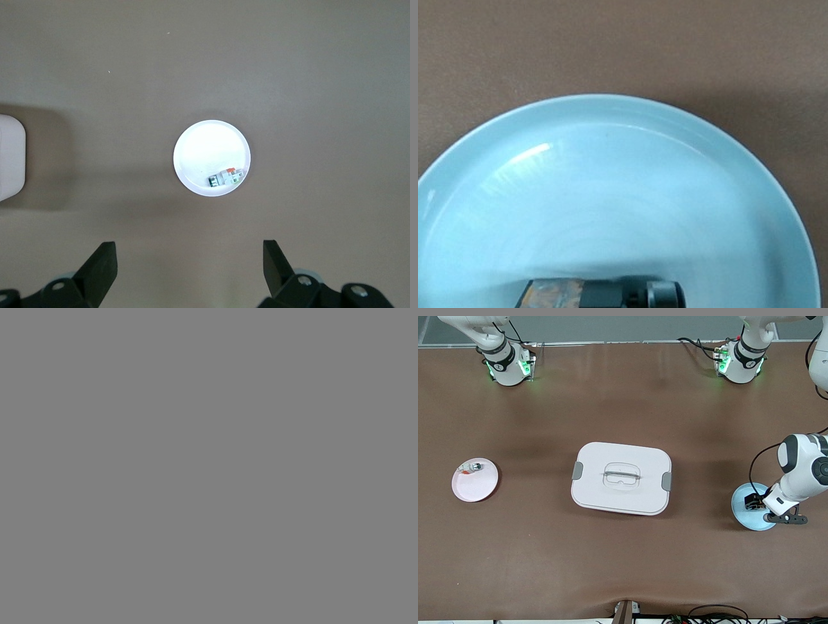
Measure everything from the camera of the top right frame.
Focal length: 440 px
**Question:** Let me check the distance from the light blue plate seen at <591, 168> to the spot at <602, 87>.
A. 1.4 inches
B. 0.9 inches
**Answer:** A. 1.4 inches

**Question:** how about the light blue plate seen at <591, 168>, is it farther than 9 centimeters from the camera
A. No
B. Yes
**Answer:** B. Yes

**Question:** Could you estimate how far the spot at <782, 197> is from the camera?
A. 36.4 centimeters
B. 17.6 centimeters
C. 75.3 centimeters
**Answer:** B. 17.6 centimeters

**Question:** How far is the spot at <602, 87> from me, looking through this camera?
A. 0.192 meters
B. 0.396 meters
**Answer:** A. 0.192 meters

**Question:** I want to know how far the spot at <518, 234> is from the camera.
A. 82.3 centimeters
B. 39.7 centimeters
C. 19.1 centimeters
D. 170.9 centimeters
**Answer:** C. 19.1 centimeters

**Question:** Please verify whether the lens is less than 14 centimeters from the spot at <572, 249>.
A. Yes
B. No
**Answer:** B. No

